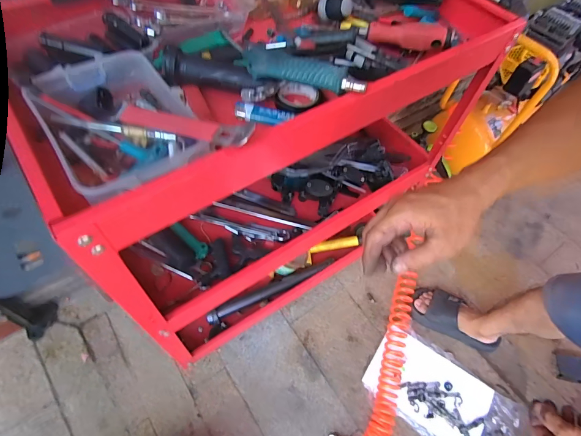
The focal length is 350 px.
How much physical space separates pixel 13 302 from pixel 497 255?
1.346 m

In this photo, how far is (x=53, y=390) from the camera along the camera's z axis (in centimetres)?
80.9

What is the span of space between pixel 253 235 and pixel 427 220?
39.8 centimetres

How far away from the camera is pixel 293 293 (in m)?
0.906

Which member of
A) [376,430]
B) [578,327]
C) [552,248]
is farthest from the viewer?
[552,248]

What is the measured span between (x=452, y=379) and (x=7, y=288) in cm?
113.3

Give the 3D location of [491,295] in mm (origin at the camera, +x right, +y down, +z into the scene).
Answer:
(571, 220, 983)

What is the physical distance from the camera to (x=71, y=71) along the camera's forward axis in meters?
0.371

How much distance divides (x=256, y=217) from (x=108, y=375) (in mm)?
561

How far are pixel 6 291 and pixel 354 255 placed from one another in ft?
2.875

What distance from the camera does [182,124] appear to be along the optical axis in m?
0.339

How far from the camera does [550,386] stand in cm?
89.4

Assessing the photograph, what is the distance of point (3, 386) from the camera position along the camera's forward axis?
800 mm

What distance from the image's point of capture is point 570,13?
928 mm

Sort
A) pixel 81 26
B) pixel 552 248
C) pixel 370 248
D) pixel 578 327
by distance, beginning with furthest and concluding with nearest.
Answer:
pixel 552 248 → pixel 578 327 → pixel 81 26 → pixel 370 248

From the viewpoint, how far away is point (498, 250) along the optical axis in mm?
1090

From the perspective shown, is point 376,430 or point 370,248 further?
point 376,430

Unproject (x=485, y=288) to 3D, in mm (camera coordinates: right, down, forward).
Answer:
(563, 202, 998)

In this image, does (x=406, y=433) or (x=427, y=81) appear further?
(x=406, y=433)

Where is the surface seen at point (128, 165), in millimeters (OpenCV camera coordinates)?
(-166, -54, 354)

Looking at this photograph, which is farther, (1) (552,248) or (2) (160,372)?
(1) (552,248)

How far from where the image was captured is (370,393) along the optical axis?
85.7 centimetres

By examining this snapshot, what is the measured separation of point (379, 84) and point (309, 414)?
767 mm
